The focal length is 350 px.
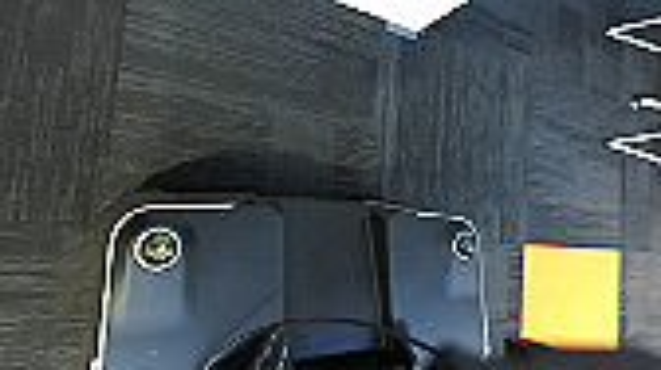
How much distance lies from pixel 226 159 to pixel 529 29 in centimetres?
118.1

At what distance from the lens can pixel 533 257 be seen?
122.4cm

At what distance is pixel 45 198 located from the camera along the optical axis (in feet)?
1.99

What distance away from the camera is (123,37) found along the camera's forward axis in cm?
66.4

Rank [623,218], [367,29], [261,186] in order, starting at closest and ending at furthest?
1. [261,186]
2. [367,29]
3. [623,218]

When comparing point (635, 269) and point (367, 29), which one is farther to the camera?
point (635, 269)

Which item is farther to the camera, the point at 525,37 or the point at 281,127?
the point at 525,37

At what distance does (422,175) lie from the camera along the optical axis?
3.300ft

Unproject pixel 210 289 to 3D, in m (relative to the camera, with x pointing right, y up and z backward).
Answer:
(-0.152, -0.125, -0.466)

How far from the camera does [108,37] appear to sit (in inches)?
25.68

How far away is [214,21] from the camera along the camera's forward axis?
29.27 inches

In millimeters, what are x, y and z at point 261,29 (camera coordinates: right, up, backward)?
(-144, 372, -792)

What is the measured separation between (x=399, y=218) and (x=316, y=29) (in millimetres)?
521

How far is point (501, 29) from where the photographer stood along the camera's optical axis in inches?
46.52

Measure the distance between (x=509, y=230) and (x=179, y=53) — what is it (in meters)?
1.10

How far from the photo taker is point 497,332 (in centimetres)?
114.5

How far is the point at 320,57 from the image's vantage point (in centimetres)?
86.0

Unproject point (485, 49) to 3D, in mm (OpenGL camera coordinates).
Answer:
(519, 473, -1140)

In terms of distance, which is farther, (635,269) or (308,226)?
(635,269)

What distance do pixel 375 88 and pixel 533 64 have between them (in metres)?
0.71

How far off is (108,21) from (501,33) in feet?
3.77

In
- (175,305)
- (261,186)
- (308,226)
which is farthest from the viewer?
(261,186)

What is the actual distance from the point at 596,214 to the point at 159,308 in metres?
1.65
